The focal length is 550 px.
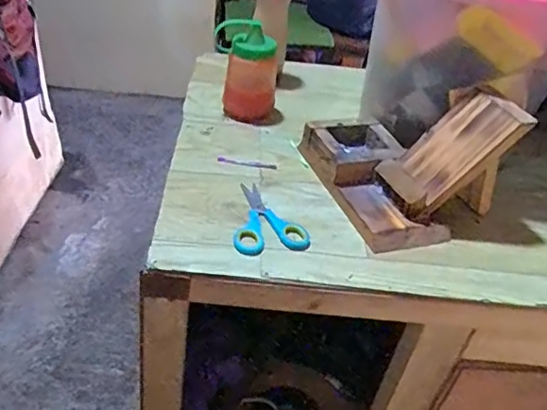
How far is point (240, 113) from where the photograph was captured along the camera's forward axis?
770mm

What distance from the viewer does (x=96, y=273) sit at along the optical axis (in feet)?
6.24

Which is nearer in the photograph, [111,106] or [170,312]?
[170,312]

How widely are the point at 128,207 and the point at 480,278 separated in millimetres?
1816

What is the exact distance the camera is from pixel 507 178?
2.321ft

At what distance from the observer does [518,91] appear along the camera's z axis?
64.5 centimetres

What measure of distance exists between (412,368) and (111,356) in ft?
4.03

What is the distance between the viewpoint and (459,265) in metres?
0.57

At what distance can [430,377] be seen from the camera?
0.61 meters

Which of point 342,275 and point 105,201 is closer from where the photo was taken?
point 342,275

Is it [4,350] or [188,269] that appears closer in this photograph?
[188,269]

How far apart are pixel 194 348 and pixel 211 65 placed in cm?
44.0

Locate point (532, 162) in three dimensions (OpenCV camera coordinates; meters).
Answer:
(0.341, -0.055, 0.743)

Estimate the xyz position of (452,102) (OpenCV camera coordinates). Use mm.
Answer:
(206, -118, 641)

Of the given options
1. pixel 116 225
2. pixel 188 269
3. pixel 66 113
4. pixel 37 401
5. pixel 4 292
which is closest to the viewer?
pixel 188 269

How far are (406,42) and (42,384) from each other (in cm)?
140.7

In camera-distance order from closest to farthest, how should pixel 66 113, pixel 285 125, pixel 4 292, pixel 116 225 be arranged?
1. pixel 285 125
2. pixel 4 292
3. pixel 116 225
4. pixel 66 113

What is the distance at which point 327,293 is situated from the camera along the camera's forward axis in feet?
1.76

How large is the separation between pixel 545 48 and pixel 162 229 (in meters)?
0.46

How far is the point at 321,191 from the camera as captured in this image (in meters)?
0.65

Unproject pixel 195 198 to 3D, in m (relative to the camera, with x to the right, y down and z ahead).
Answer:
(-0.088, -0.007, 0.609)

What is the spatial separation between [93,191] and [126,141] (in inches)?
13.91

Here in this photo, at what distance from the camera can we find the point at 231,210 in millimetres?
598
